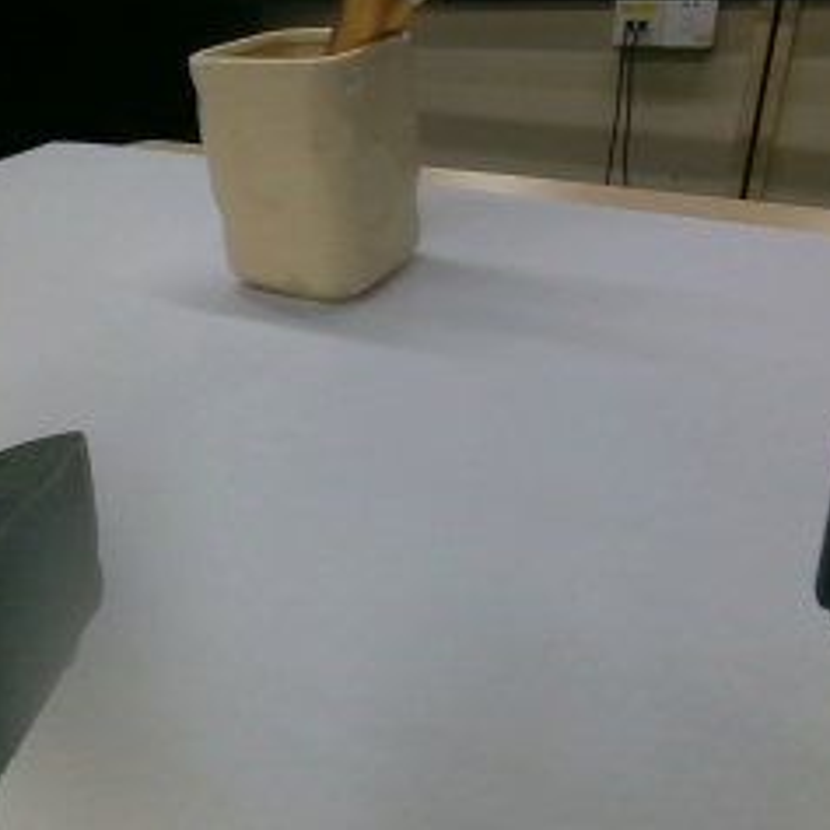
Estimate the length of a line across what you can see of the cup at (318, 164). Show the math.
Real size ≈ 9.4 cm
Endpoints: (212, 172), (414, 157)
Size in pixels = √((414 - 212)² + (172 - 157)²) = 203 px
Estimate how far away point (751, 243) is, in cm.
38.7
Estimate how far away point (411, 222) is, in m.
0.380
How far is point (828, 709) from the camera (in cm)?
16.8
